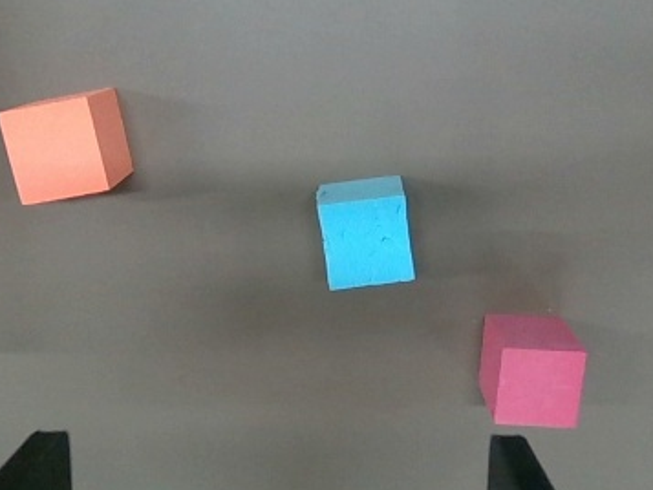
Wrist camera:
If a robot told to pick up whichever of the sky-blue cube @ column 361, row 213 or the orange cube @ column 68, row 149 is on the left grabbed the wrong one, which did it grab? Answer: The sky-blue cube.
Where should a highlight box go to cover the orange cube @ column 68, row 149, right or left? Answer: Left.
